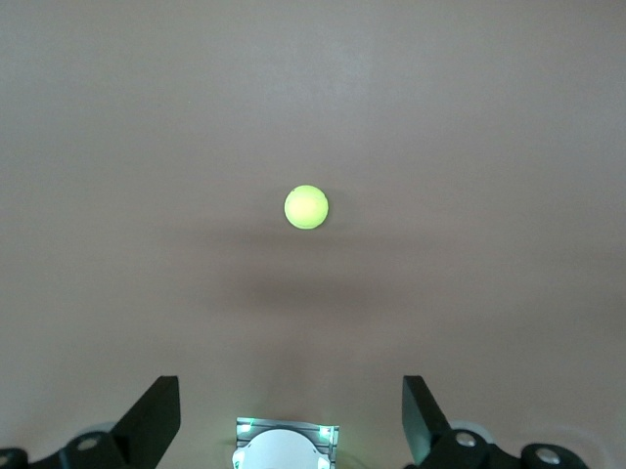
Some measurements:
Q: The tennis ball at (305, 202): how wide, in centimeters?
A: 6.4
